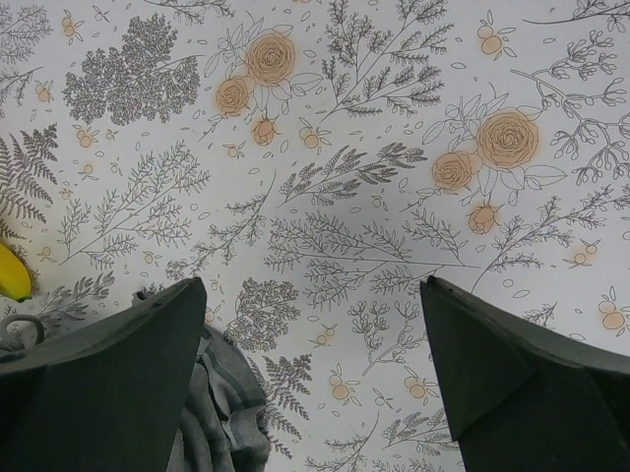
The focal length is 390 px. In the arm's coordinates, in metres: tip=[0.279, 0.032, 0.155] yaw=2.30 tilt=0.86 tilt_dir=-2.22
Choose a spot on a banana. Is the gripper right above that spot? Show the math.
Banana: at (14, 274)
Going straight down, the gripper lands at: (356, 256)
Gap right in the picture ≈ -0.301 m
Gap up in the picture ≈ -0.019 m
Picture right, in the arm's axes = (cos(yaw), sin(yaw)) = (cos(2.30), sin(2.30)) = (-0.666, 0.746)
Picture up, in the arm's axes = (-sin(yaw), cos(yaw)) = (-0.746, -0.666)
Move = gap right · picture right + gap up · picture up = -0.301 · (-0.666, 0.746) + (-0.019) · (-0.746, -0.666) = (0.215, -0.212) m
Goal = tip + move = (0.279, 0.032) + (0.215, -0.212) = (0.494, -0.180) m
Distance to move = √(0.215² + (-0.212)²) = 0.302 m
Lined up (within 0.02 m)? 0.302 ≥ 0.02, so no
